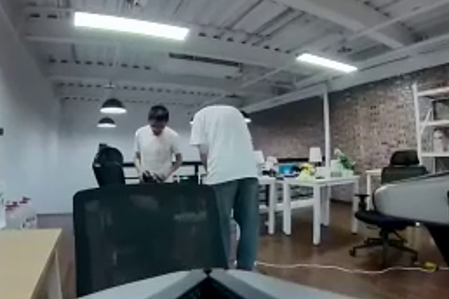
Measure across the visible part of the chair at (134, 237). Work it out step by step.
True size ≈ 46.7 cm
Edges: (75, 241), (220, 233)
Apparent size = √((220 − 75)² + (241 − 233)²) = 145 px
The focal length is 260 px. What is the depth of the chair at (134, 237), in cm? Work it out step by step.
Depth = focal length × true size / apparent size = 260 × 46.7 / 145 = 83.7 cm
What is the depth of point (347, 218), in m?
3.763
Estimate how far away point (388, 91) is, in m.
4.008
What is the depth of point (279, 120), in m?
6.251
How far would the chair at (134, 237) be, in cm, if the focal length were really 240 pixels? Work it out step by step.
Depth = focal length × true size / apparent size = 240 × 46.7 / 145 = 77.3 cm
